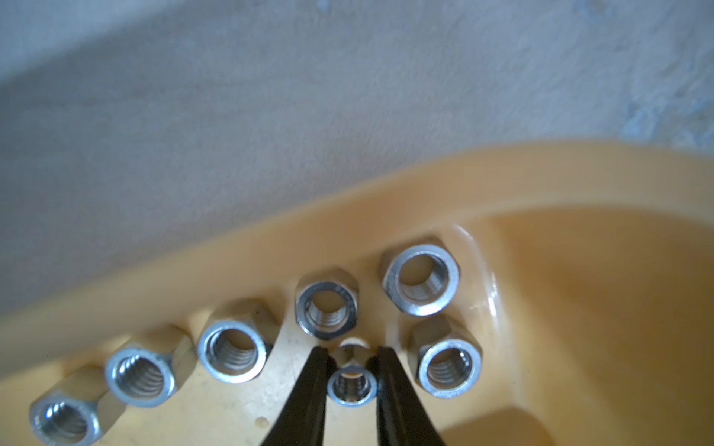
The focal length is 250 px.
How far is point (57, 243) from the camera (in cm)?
9.2
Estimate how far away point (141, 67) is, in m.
0.080
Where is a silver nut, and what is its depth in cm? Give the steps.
Position in the image: (150, 367)
Edges: (128, 341), (177, 390)
Size in pixels = √((177 - 128)² + (390 - 341)²) = 69 px
True size ≈ 2.4 cm
Depth = focal length × true size / size in pixels = 250 × 2.4 / 69 = 8.7 cm
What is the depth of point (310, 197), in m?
0.090
